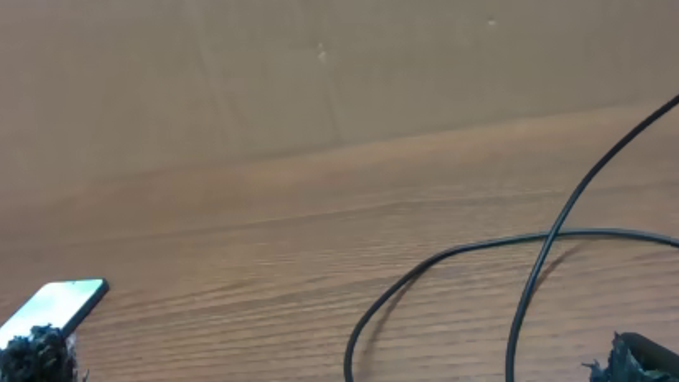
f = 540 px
sideways offset of the charger at (550, 237) from fingertips:
Right by 5.6 in.
TCP to the charger at (550, 237) along tool axis:
10.0 in.
